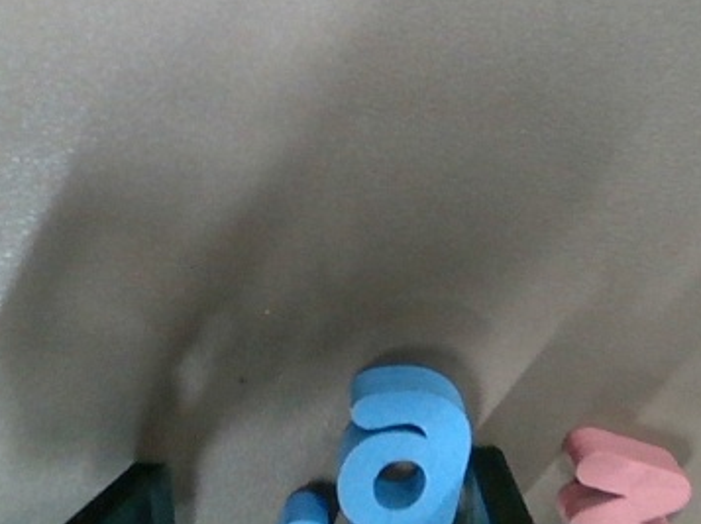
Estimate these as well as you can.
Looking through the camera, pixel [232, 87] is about 0.12 m away.
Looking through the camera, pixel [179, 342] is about 0.14 m away.
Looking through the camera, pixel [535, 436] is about 0.15 m away.
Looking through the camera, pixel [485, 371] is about 0.15 m away.
